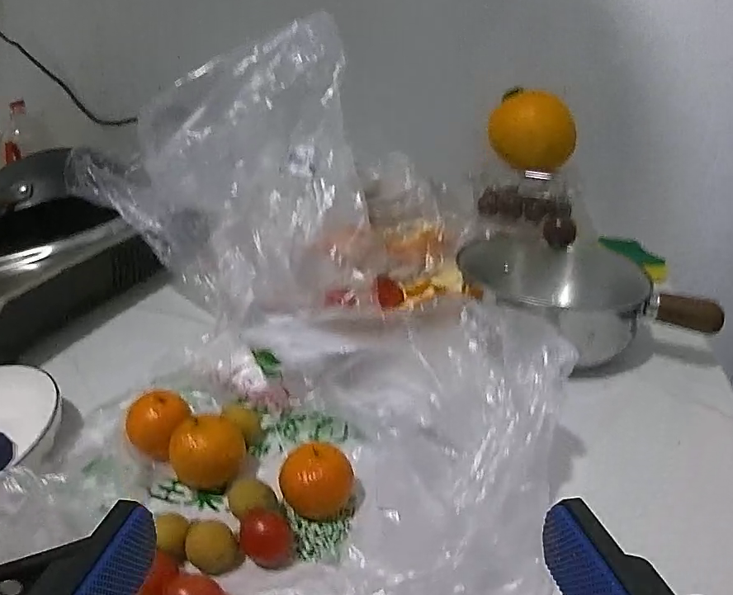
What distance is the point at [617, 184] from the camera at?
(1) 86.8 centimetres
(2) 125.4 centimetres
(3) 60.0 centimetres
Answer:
(3)
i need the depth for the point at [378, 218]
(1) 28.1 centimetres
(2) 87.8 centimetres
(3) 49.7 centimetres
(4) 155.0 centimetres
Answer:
(3)
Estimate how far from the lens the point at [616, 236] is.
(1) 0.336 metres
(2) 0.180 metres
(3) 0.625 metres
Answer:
(3)
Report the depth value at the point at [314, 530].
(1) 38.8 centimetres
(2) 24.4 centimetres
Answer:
(2)
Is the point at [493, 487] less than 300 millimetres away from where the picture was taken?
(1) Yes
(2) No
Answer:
(1)
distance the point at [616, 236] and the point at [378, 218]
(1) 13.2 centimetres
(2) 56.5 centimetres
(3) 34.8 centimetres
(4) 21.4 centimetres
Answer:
(3)
